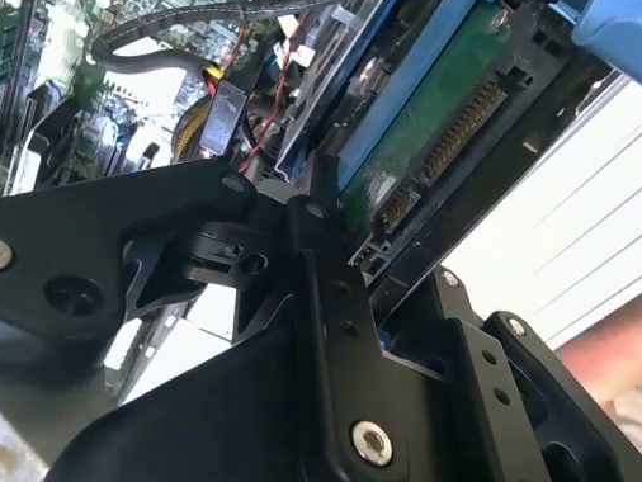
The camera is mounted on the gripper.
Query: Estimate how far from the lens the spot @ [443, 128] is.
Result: Around 10.3 cm.
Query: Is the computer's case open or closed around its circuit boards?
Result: open, with parts exposed
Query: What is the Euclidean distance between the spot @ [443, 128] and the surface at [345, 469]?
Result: The distance is about 7.0 cm.
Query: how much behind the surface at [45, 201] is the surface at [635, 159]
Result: Roughly 26.8 cm farther from the camera.
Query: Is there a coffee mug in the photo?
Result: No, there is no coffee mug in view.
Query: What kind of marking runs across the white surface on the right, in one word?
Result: Lines
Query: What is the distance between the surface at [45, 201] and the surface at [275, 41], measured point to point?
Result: Roughly 20.2 cm in a straight line.
